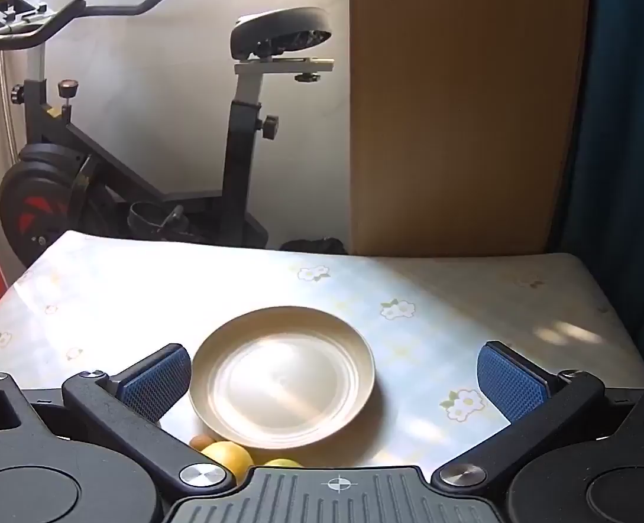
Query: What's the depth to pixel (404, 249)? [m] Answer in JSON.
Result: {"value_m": 0.685}
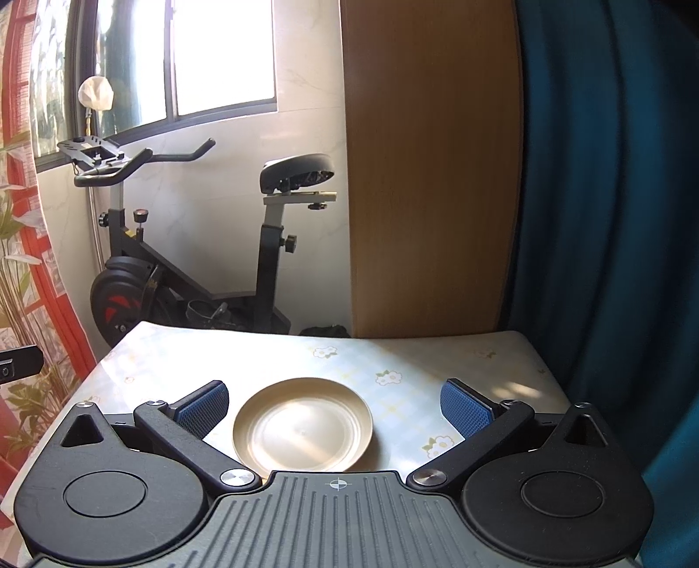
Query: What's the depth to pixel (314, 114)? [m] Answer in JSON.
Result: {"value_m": 0.998}
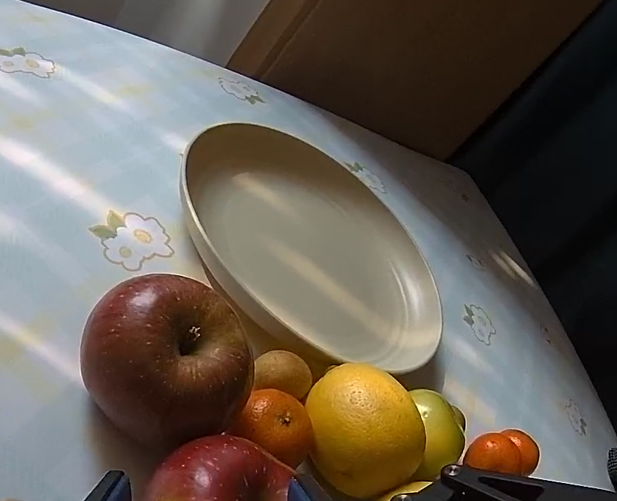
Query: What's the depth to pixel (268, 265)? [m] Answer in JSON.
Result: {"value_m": 0.334}
